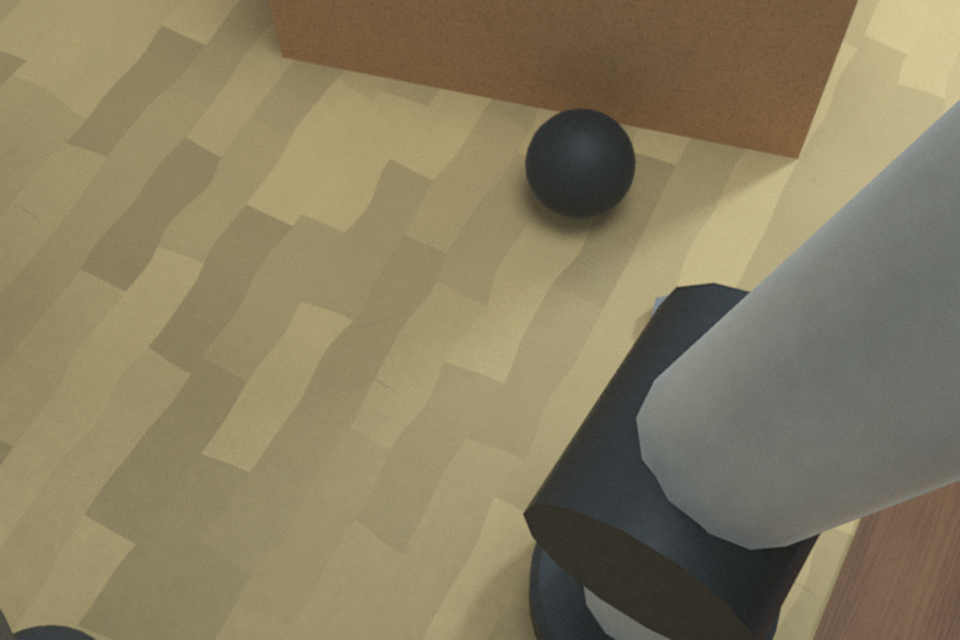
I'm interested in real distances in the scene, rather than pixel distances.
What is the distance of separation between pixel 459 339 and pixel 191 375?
13.7 centimetres

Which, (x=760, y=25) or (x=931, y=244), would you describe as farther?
(x=760, y=25)

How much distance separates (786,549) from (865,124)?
0.378m

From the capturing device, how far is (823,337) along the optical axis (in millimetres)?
242

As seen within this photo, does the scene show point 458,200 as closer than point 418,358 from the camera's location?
No

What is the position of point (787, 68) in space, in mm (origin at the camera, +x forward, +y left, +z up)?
(595, -154, 126)

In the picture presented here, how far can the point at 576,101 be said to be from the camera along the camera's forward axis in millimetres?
661

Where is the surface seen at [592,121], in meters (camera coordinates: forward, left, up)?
(0.601, -0.057, 0.100)

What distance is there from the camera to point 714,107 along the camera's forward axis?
0.635 meters

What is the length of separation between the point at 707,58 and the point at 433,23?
0.146 m

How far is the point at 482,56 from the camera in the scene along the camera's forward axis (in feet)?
2.124

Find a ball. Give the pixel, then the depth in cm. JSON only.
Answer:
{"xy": [580, 164], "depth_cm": 59.4}

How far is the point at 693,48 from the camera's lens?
0.599 m

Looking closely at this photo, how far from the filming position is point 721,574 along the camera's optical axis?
1.115 feet

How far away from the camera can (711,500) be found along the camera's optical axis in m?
0.323

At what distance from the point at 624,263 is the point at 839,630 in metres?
0.675

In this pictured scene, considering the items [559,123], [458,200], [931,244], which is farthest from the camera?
[458,200]

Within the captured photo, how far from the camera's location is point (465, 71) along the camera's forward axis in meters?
0.663
